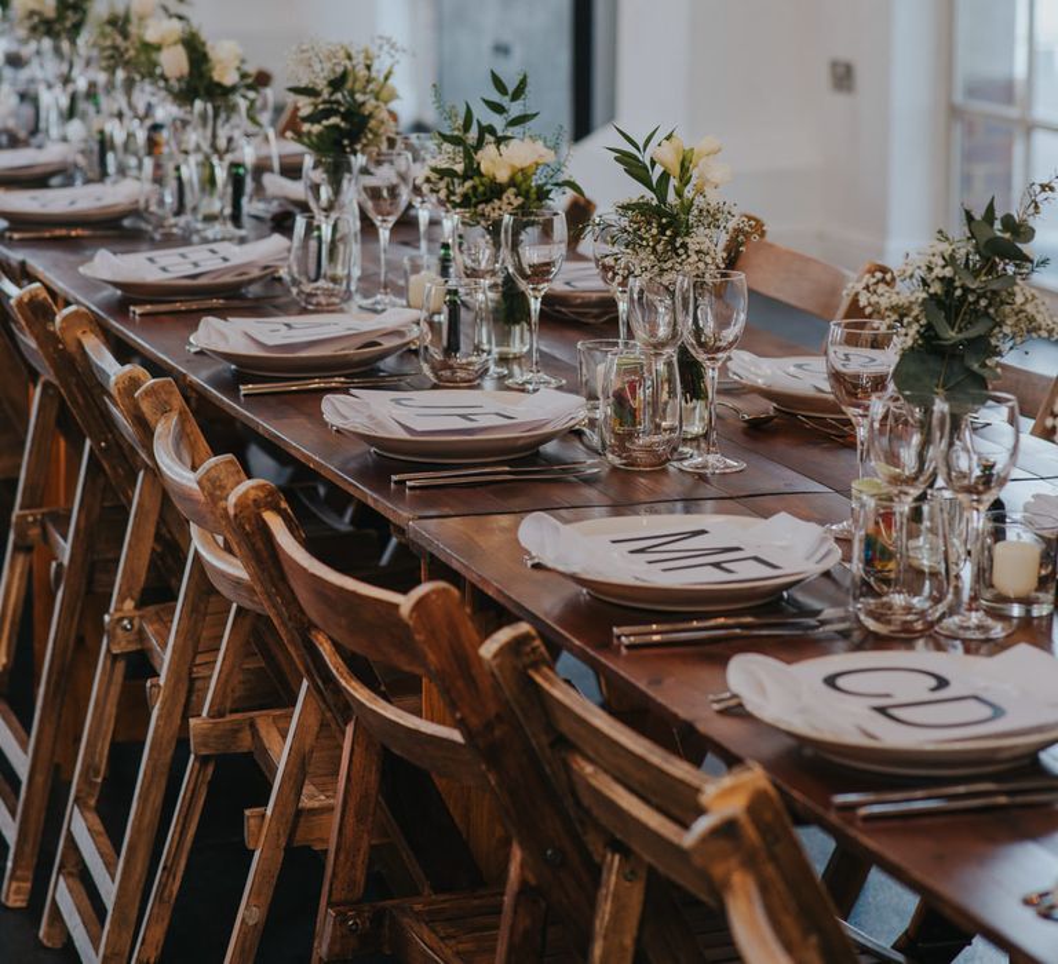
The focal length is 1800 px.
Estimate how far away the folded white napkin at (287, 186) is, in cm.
454.3
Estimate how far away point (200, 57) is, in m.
4.391
